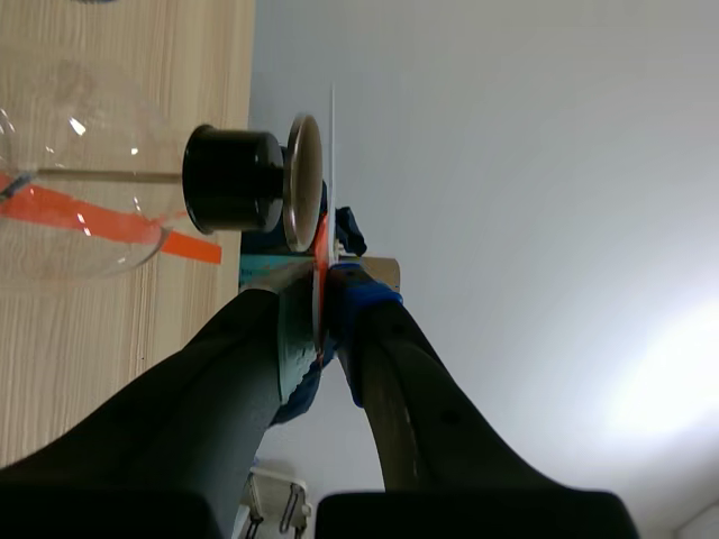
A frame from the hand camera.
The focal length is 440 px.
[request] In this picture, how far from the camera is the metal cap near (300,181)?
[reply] 150 mm
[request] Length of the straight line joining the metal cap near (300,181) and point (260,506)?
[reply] 2353 mm
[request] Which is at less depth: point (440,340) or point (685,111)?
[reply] point (685,111)
